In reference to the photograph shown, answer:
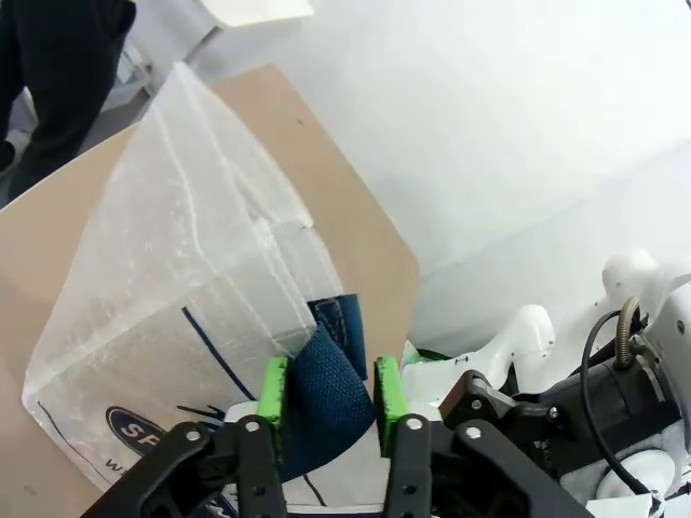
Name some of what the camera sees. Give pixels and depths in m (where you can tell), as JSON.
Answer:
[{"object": "table", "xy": [356, 206], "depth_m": 0.816}, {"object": "bag", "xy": [185, 281]}]

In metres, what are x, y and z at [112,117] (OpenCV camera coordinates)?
(-0.930, -0.588, 1.297)

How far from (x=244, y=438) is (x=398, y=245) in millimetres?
843

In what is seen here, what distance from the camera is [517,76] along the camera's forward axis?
116.9 cm

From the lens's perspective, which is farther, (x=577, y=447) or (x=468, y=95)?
(x=468, y=95)

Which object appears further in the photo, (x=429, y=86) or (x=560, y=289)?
(x=560, y=289)

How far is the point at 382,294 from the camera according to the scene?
770mm

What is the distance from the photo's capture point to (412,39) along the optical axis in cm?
120.9

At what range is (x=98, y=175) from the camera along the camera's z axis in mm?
368

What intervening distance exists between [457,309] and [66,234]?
6.123ft

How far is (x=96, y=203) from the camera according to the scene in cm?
35.8

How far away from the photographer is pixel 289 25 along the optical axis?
1.280 metres

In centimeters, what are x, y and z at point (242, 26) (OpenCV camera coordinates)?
(-22.8, -52.7, 73.7)

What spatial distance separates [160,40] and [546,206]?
1861 mm

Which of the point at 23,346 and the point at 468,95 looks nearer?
the point at 23,346

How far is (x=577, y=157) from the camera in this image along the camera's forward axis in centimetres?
127.2

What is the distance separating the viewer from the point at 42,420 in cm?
24.0

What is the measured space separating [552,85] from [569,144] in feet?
0.771
